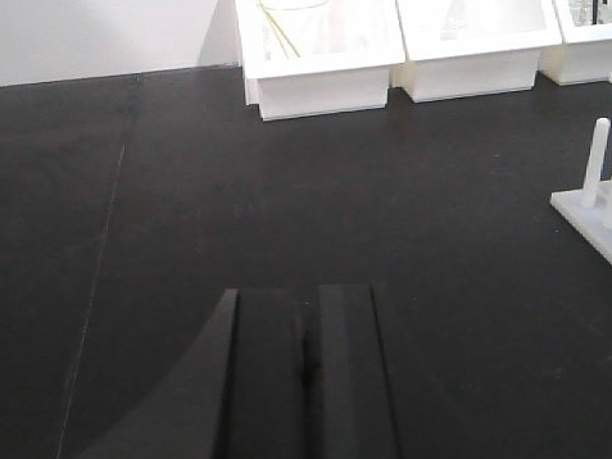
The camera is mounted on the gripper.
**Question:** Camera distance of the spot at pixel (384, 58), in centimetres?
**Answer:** 59.4 cm

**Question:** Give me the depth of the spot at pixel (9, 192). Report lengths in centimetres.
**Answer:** 52.8 cm

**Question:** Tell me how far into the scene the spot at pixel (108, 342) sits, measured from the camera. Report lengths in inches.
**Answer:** 14.4 in

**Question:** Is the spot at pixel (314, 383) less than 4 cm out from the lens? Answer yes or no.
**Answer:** no

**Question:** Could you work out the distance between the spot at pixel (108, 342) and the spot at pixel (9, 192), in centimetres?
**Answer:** 23.2 cm

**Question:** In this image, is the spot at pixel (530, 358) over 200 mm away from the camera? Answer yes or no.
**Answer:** yes

